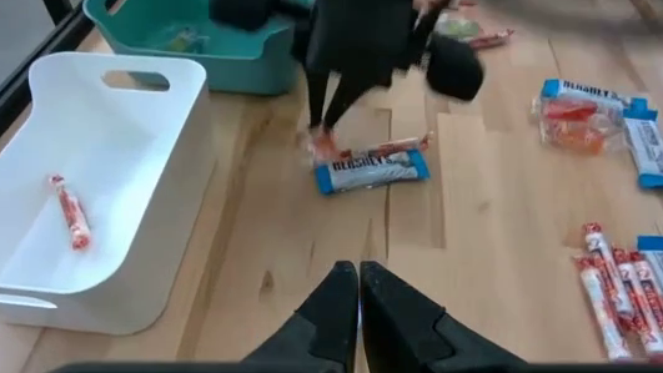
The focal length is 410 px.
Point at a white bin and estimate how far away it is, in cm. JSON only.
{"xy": [122, 140], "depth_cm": 35.7}
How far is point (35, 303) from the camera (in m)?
0.22
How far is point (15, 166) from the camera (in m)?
0.29
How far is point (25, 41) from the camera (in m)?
1.98
